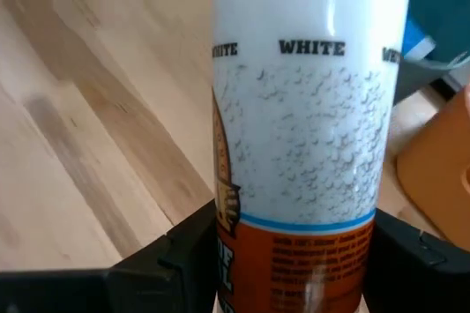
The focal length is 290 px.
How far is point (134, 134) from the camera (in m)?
0.269
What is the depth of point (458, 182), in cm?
22.6
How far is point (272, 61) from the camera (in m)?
0.053
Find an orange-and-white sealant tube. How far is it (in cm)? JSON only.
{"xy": [305, 54], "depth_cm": 5.1}
